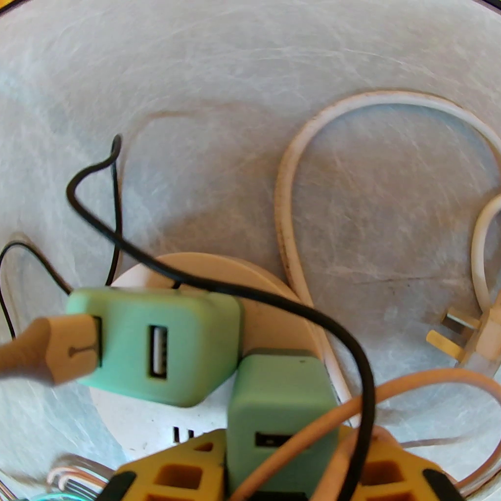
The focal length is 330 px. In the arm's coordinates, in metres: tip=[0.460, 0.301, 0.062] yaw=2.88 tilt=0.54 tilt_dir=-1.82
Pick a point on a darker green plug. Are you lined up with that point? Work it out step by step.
Darker green plug: at (276, 391)
Going straight down, the gripper lands at: (277, 432)
Error right in the image ≈ -0.001 m
Error up in the image ≈ 0.022 m
Image right, in the arm's axes = (cos(yaw), sin(yaw)) = (cos(2.88), sin(2.88)) = (-0.966, 0.259)
Image up, in the arm's axes = (-sin(yaw), cos(yaw)) = (-0.259, -0.966)
Move = error right * image right + error up * image up = -0.001 * (-0.966, 0.259) + 0.022 * (-0.259, -0.966) = (-0.005, -0.022) m
Goal = tip + move = (0.460, 0.301) + (-0.005, -0.022) = (0.455, 0.279) m
Distance to move = sqrt((-0.005)^2 + (-0.022)^2) = 0.023 m
Lined up (within 0.02 m)? 0.023 >= 0.02, so no
